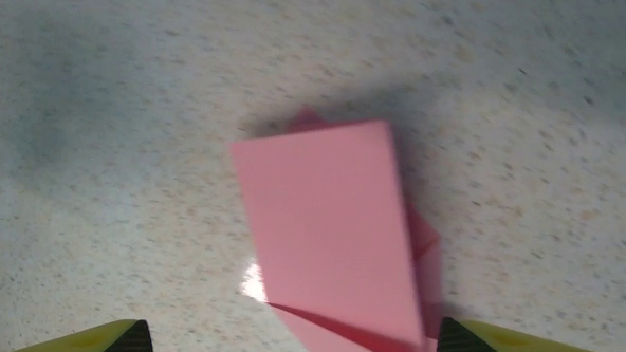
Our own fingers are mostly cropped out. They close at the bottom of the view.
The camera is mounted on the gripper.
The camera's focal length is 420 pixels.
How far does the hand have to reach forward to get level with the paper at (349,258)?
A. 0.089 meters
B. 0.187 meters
A.
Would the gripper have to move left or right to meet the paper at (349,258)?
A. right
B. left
A.
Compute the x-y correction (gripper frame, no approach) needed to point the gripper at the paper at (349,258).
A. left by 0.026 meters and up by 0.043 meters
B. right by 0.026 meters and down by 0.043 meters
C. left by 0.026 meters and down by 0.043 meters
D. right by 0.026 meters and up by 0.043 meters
B.
